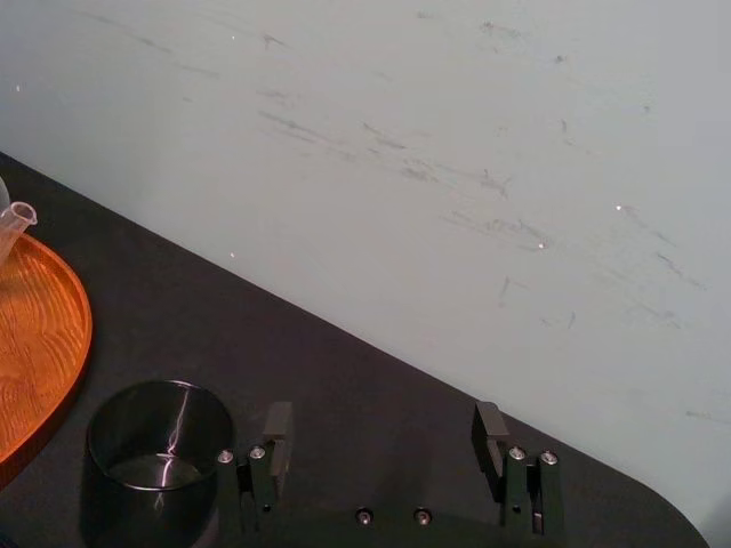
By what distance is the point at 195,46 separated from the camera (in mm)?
403

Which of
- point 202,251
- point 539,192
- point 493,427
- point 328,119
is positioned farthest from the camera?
point 202,251

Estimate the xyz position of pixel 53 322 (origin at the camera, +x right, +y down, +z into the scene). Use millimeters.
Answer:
(-221, 29, 312)

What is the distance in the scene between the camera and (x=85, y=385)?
0.283m

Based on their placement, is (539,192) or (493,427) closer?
(493,427)

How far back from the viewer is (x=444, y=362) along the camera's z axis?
1.415 feet

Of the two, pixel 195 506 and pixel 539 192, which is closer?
pixel 195 506

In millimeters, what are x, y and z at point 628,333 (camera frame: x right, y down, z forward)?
(217, 44, 372)

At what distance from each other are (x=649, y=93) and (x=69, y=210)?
0.524 m

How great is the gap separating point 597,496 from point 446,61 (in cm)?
37.2

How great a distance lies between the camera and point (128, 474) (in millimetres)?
245

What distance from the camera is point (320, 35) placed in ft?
1.207

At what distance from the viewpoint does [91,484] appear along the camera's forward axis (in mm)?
192

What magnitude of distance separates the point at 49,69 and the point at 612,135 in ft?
1.760

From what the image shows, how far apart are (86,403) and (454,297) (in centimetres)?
29.0

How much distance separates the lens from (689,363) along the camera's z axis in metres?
0.366

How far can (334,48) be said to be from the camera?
36.8 centimetres

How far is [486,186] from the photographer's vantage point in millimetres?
368

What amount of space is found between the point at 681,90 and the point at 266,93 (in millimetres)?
321

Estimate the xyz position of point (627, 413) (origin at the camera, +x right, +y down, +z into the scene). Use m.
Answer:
(0.229, 0.118, 0.394)

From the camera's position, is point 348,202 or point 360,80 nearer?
point 360,80

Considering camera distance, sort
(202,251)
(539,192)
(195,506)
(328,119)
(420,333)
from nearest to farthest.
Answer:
(195,506) < (539,192) < (328,119) < (420,333) < (202,251)

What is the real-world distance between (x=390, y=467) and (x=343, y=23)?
34.3 centimetres
